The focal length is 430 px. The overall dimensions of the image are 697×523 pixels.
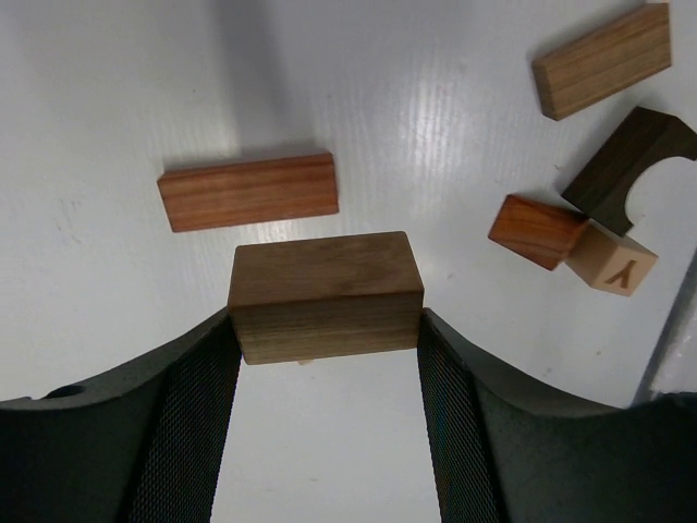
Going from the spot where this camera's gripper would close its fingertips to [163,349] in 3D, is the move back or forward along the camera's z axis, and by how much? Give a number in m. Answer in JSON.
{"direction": "back", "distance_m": 0.045}

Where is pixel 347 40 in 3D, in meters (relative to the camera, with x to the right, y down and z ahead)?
(0.000, -0.105, 0.199)

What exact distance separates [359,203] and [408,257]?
0.362 feet

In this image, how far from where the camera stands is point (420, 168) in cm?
23.5

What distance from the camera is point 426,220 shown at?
0.251 m

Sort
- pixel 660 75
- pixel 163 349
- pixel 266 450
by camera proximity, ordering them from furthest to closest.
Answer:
pixel 266 450 → pixel 660 75 → pixel 163 349

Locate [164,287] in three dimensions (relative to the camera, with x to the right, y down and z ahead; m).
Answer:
(-0.110, 0.014, 0.258)

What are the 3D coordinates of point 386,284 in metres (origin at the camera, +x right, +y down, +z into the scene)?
(0.012, 0.006, 0.127)

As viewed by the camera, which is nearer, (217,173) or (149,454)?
(149,454)

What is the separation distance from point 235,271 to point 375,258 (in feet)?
0.145

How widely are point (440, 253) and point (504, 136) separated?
0.076 metres

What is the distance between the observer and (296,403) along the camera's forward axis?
319mm

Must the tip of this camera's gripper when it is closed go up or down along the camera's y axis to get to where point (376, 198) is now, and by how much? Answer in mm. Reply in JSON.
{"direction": "up", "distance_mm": 55}

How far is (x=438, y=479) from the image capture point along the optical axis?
4.43 inches

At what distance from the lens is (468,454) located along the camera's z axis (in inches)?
3.25

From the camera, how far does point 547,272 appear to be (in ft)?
0.914

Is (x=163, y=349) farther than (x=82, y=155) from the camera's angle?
No

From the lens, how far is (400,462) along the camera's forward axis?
36.7cm

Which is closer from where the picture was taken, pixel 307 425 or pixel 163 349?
pixel 163 349

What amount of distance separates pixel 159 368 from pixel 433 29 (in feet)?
0.626

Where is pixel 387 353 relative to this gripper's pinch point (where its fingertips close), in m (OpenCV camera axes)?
(0.034, 0.045, 0.152)

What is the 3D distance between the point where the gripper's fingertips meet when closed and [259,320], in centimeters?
3.0

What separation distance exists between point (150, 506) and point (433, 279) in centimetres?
21.7

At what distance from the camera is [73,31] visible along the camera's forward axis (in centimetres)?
18.7

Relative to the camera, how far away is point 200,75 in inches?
7.90

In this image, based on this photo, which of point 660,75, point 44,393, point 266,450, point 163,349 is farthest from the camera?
point 266,450

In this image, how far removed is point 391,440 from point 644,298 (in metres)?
0.219
